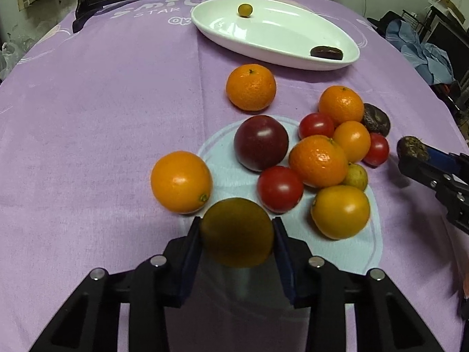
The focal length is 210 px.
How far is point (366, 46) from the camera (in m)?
0.308
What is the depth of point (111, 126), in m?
0.157
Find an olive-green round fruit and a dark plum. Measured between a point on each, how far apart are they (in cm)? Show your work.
Olive-green round fruit: at (237, 230), depth ≈ 9.6 cm
Dark plum: at (260, 146), depth ≈ 13.2 cm
Offset across the image ≈ 4.5 cm
Depth offset = 13.2 - 9.6 = 3.6 cm
Straight-line distance = √(offset across the image² + depth offset²) = √(4.5² + 3.6²) = 5.8 cm
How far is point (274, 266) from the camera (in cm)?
12.0
